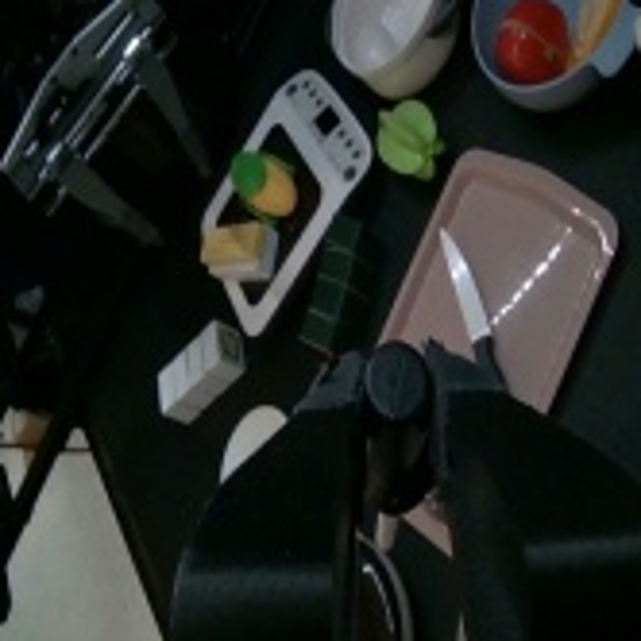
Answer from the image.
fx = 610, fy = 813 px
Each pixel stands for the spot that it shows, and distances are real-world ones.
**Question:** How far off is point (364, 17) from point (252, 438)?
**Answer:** 0.308 m

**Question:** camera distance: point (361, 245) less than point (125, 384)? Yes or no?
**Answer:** yes

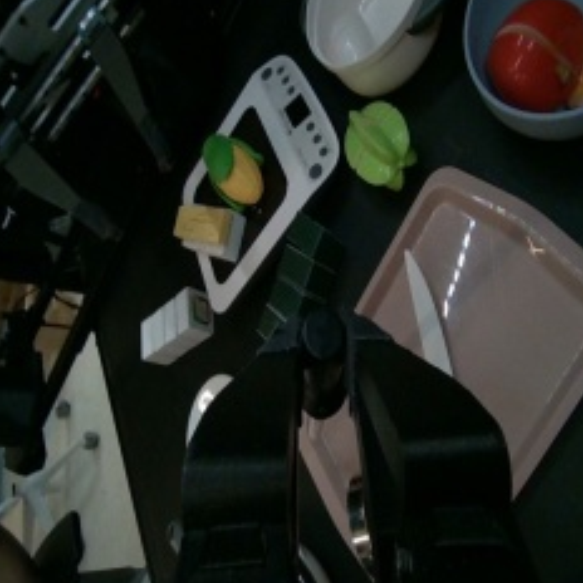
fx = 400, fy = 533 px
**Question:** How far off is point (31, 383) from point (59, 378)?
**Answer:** 0.042 m

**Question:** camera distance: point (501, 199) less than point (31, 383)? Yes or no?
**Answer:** yes

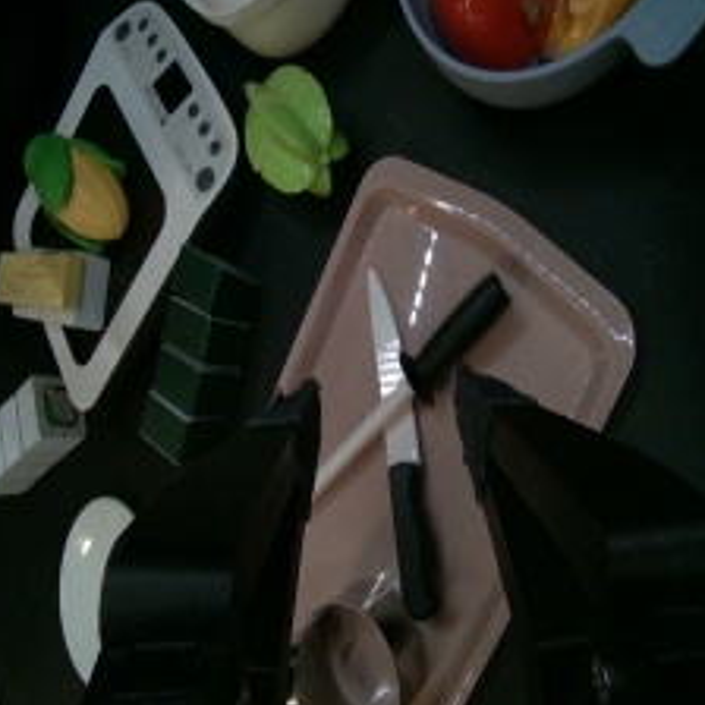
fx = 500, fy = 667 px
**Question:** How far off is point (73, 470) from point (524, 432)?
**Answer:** 0.354 m

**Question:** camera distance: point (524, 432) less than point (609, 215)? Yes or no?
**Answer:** yes

